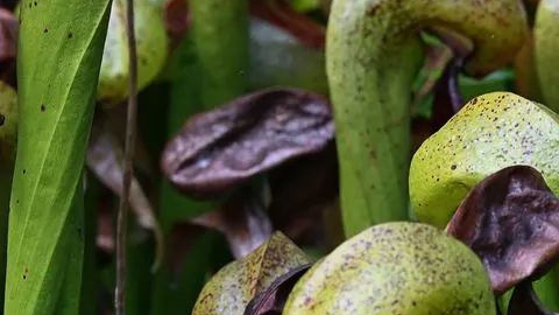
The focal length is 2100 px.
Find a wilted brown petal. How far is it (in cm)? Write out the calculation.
Pixel: (245, 139)
Edges: (163, 169), (328, 106)
Size in pixels = √((328 − 163)² + (169 − 106)²) = 177 px
True size ≈ 7.3 cm
Depth = focal length × true size ÷ size in pixels = 2100 × 7.3 ÷ 177 = 86.6 cm
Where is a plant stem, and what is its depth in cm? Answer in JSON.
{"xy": [124, 228], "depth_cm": 71.7}
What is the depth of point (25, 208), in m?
0.741
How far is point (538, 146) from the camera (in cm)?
73.0
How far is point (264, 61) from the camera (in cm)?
91.5
